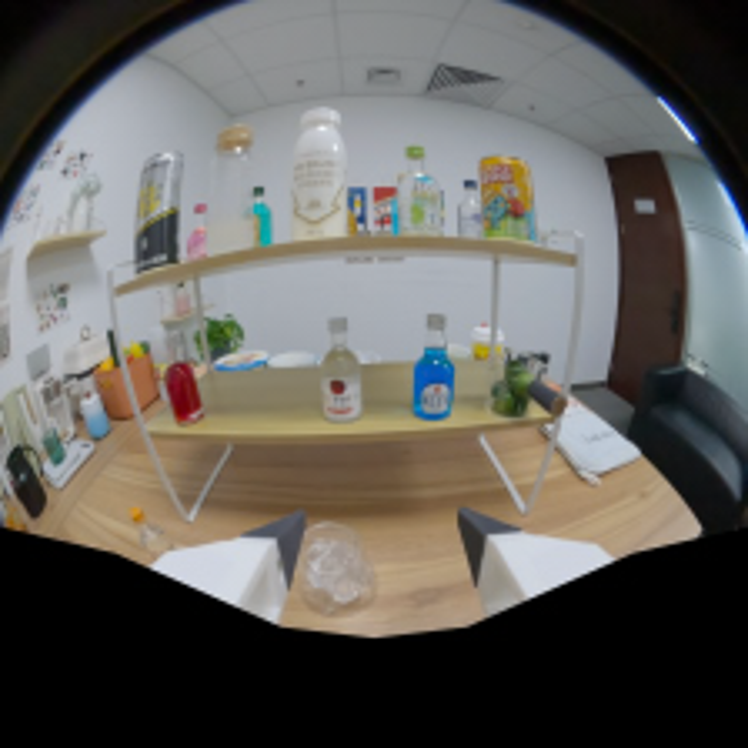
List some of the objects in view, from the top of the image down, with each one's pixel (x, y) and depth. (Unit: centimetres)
- yellow beverage can: [505, 181], 20.1 cm
- white milk bottle: [318, 192], 20.9 cm
- clear glass liquor bottle: [419, 195], 21.2 cm
- clear glass liquor bottle: [469, 212], 30.6 cm
- glass jar with cork lid: [228, 225], 21.1 cm
- black beverage can: [171, 232], 21.6 cm
- clear glass liquor bottle: [338, 368], 26.3 cm
- blue liquor bottle: [435, 372], 26.4 cm
- red bottle: [181, 385], 26.3 cm
- two-tier shelf rack: [278, 405], 32.4 cm
- clear plastic cup: [335, 569], 22.9 cm

